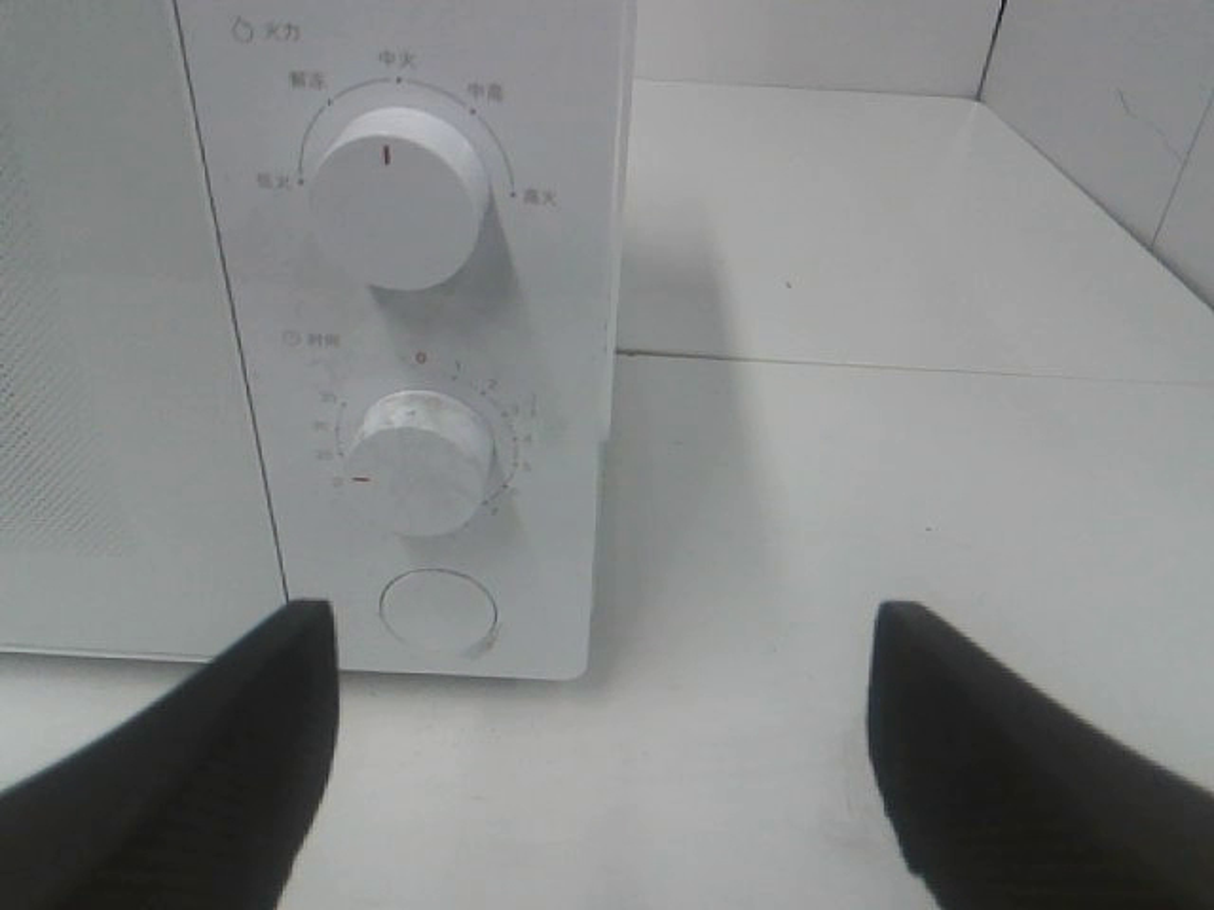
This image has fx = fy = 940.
required jaw opening for the round button near [431, 607]	3.5 centimetres
viewer distance to the microwave near [310, 232]	22.6 centimetres
distance the round button near [431, 607] to the microwave near [310, 232]	12.3 centimetres
